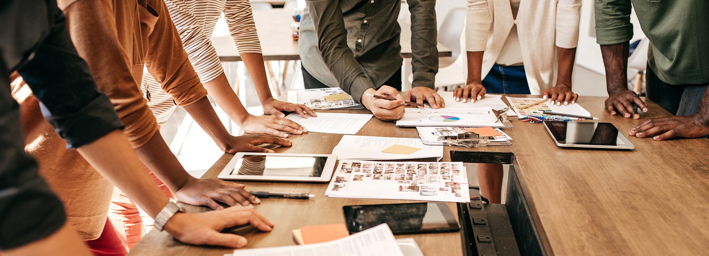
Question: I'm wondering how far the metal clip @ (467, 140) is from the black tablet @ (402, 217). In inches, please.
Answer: 18.4in.

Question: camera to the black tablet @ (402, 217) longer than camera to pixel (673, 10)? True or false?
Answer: False.

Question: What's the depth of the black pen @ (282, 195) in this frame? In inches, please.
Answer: 47.8in.

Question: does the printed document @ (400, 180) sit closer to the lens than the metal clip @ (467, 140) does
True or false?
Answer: True.

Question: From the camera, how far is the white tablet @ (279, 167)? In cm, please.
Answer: 134.9cm.

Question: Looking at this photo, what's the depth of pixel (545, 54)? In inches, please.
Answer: 86.1in.

